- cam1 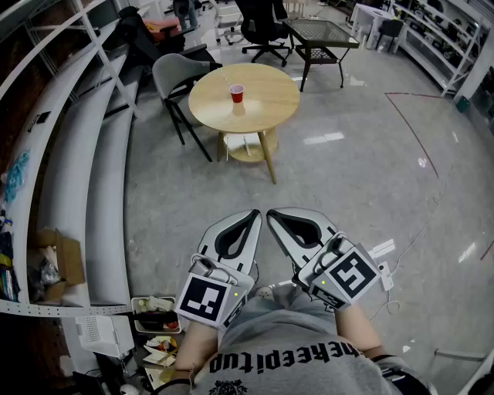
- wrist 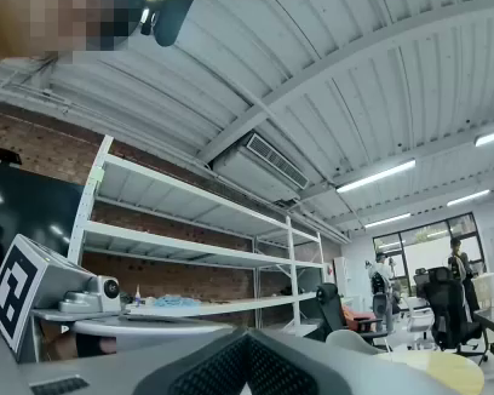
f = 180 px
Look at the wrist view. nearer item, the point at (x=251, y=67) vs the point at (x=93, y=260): The point at (x=93, y=260).
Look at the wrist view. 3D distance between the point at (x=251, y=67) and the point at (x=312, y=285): 2.79 m.
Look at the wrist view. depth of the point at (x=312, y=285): 2.44 m.
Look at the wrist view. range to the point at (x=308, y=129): 2.06 m.
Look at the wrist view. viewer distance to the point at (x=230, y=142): 1.94 m.
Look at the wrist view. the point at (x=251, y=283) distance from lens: 2.10 m.
